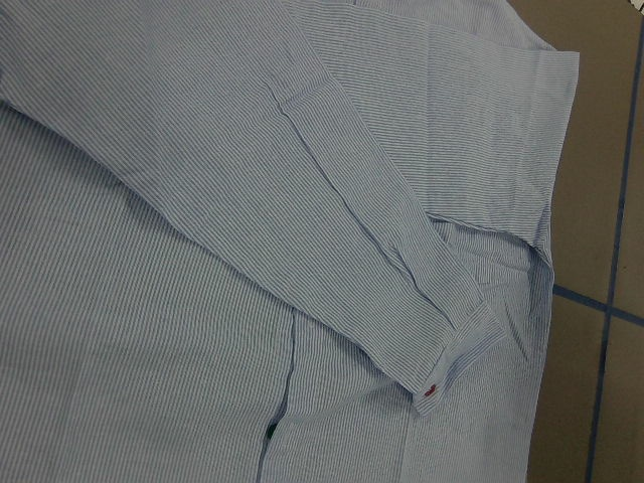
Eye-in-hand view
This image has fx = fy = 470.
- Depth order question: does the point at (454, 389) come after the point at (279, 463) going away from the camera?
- Yes
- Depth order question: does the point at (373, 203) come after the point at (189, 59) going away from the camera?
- Yes
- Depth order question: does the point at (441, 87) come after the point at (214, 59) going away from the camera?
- Yes
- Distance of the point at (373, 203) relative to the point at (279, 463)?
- Looks like 21.5 centimetres.
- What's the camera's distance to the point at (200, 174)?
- Looks like 32.9 centimetres.
